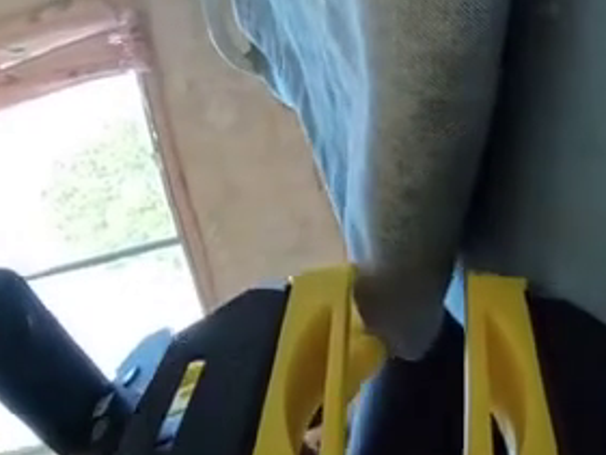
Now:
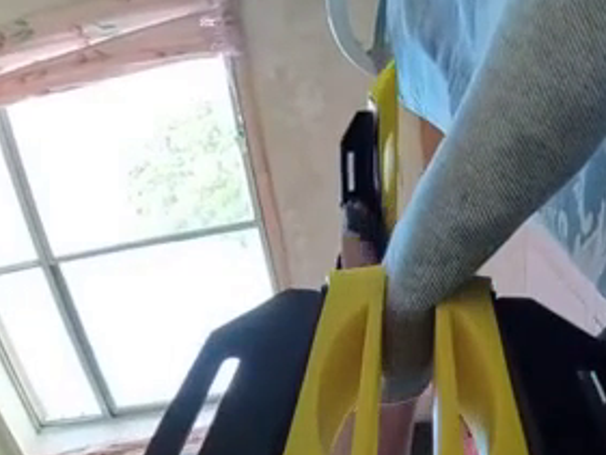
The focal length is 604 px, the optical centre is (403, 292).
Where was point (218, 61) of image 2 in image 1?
[130, 78]
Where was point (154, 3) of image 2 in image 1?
[63, 23]
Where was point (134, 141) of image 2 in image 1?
[52, 165]
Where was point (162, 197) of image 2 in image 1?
[93, 222]
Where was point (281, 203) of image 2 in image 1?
[201, 219]
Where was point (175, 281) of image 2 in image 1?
[104, 304]
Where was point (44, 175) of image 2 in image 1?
out of view
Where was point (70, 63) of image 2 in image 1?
out of view
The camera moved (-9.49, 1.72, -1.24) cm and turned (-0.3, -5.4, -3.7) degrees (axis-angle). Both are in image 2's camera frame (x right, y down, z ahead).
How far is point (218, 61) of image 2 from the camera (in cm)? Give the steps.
Match in image 1: (130, 78)
Lens distortion: too large to triangulate
Estimated depth ≈ 320.2 cm
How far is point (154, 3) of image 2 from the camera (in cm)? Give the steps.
Match in image 1: (63, 23)
Lens distortion: too large to triangulate
Estimated depth ≈ 281.2 cm
